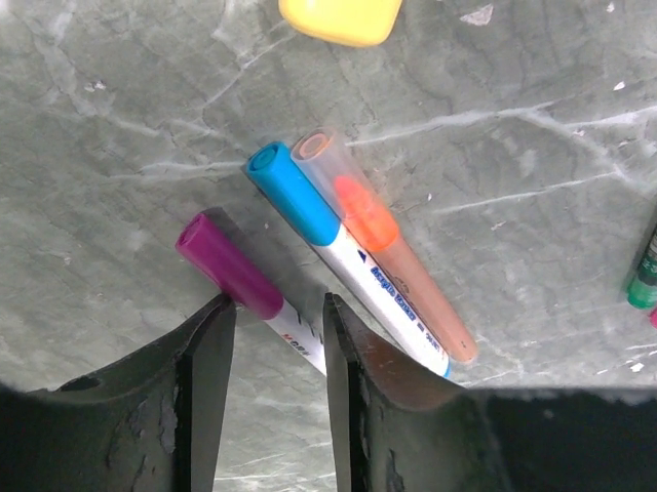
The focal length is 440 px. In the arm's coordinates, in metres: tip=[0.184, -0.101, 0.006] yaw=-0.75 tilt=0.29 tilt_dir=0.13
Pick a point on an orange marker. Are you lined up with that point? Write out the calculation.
Orange marker: pixel (319, 154)
Where the gripper would land: (277, 300)
Offset right in the image ≈ 0.010 m
Offset up in the image ≈ 0.057 m
Image right, in the arm's axes = (cos(yaw), sin(yaw)) = (cos(-0.75), sin(-0.75)) = (0.732, -0.682)
Image up, in the arm's axes = (-sin(yaw), cos(yaw)) = (0.682, 0.732)
Move = offset right × image right + offset up × image up = 0.010 × (0.732, -0.682) + 0.057 × (0.682, 0.732) = (0.046, 0.035) m
Goal = tip + move = (0.184, -0.101) + (0.046, 0.035) = (0.230, -0.066) m
Length of the move = √(0.046² + 0.035²) = 0.058 m
Lined up (within 0.02 m)? 0.058 ≥ 0.02, so no
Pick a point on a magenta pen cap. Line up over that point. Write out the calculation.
Magenta pen cap: pixel (204, 245)
Where the gripper would land: (277, 300)
Offset right in the image ≈ -0.021 m
Offset up in the image ≈ 0.030 m
Image right, in the arm's axes = (cos(yaw), sin(yaw)) = (cos(-0.75), sin(-0.75)) = (0.732, -0.682)
Image up, in the arm's axes = (-sin(yaw), cos(yaw)) = (0.682, 0.732)
Move = offset right × image right + offset up × image up = -0.021 × (0.732, -0.682) + 0.030 × (0.682, 0.732) = (0.005, 0.036) m
Goal = tip + move = (0.184, -0.101) + (0.005, 0.036) = (0.189, -0.065) m
Length of the move = √(0.005² + 0.036²) = 0.036 m
Lined up before moving (within 0.02 m)? 0.036 ≥ 0.02, so no
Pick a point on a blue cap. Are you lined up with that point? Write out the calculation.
Blue cap: pixel (273, 171)
Where the gripper would land: (277, 300)
Offset right in the image ≈ -0.001 m
Offset up in the image ≈ 0.052 m
Image right, in the arm's axes = (cos(yaw), sin(yaw)) = (cos(-0.75), sin(-0.75)) = (0.732, -0.682)
Image up, in the arm's axes = (-sin(yaw), cos(yaw)) = (0.682, 0.732)
Move = offset right × image right + offset up × image up = -0.001 × (0.732, -0.682) + 0.052 × (0.682, 0.732) = (0.035, 0.039) m
Goal = tip + move = (0.184, -0.101) + (0.035, 0.039) = (0.219, -0.062) m
Length of the move = √(0.035² + 0.039²) = 0.052 m
Lined up (within 0.02 m)? 0.052 ≥ 0.02, so no
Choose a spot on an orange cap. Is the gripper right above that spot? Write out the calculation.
Orange cap: pixel (371, 222)
Where the gripper would land: (277, 300)
Offset right in the image ≈ 0.025 m
Offset up in the image ≈ 0.034 m
Image right, in the arm's axes = (cos(yaw), sin(yaw)) = (cos(-0.75), sin(-0.75)) = (0.732, -0.682)
Image up, in the arm's axes = (-sin(yaw), cos(yaw)) = (0.682, 0.732)
Move = offset right × image right + offset up × image up = 0.025 × (0.732, -0.682) + 0.034 × (0.682, 0.732) = (0.041, 0.008) m
Goal = tip + move = (0.184, -0.101) + (0.041, 0.008) = (0.225, -0.093) m
Length of the move = √(0.041² + 0.008²) = 0.042 m
Lined up (within 0.02 m)? 0.042 ≥ 0.02, so no
